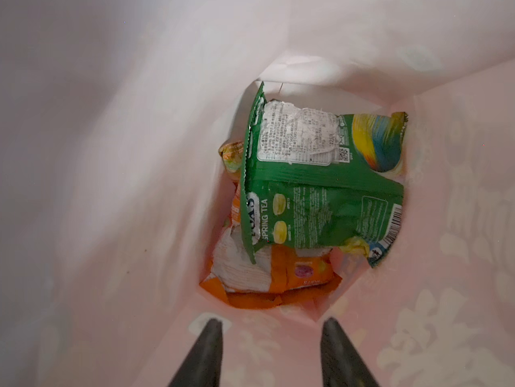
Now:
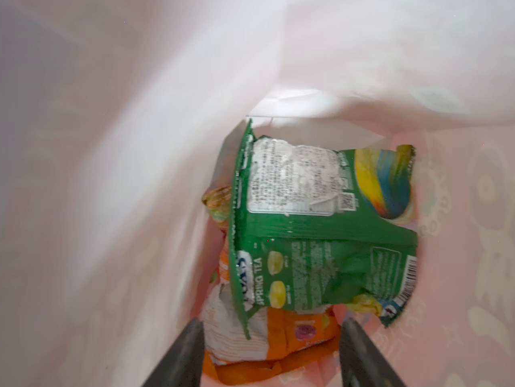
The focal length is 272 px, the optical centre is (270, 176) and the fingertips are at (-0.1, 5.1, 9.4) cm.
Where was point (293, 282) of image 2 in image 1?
[293, 222]
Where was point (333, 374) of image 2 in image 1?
[325, 310]
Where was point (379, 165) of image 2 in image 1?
[374, 128]
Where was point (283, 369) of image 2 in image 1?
[283, 302]
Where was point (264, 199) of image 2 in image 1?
[271, 150]
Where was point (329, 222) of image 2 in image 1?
[326, 171]
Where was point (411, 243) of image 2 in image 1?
[398, 193]
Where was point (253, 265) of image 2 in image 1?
[260, 205]
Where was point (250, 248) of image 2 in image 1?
[258, 190]
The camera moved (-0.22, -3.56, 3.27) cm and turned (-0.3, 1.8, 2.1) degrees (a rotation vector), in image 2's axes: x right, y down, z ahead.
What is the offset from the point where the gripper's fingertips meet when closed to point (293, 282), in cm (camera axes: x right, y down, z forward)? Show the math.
Same point in image 1: (293, 222)
Lens distortion: small
With the camera's turn undone = (293, 222) rotated by (0.3, -1.8, -2.1) degrees = (286, 220)
Disparity in y = 220 - 282 = -62 px
Pixels from centre = 220 - 176 = 44 px
Depth = (focal length * move down - pixels from centre * move ahead) / disparity = (272 * (-3.56) - 44 * 3.27) / (-62) = (-968.32 - 143.88) / (-62) = -1112.2 / (-62) = 17.9 cm
Right of the camera ≈ 1.5 cm
Down from the camera ≈ 6.5 cm
Offset = (right, down, depth) - fingertips = (1.5, 6.5, 17.9) - (-0.1, 5.1, 9.4) = (1.6, 1.4, 8.5) cm
Between the fingers? no
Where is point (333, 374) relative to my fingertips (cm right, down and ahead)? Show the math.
Same point in image 1: (325, 310)
Lens distortion: small
With the camera's turn undone = (325, 310) rotated by (0.3, -1.8, -2.1) degrees = (321, 305)
Disparity in y = 305 - 374 = -69 px
Pixels from centre = 305 - 176 = 129 px
Depth = (focal length * move down - pixels from centre * move ahead) / disparity = (272 * (-3.56) - 129 * 3.27) / (-69) = (-968.32 - 421.83) / (-69) = -1390.15 / (-69) = 20.1 cm
Right of the camera ≈ 4.6 cm
Down from the camera ≈ 13.7 cm
Offset = (right, down, depth) - fingertips = (4.6, 13.7, 20.1) - (-0.1, 5.1, 9.4) = (4.7, 8.6, 10.7) cm
Between the fingers? no
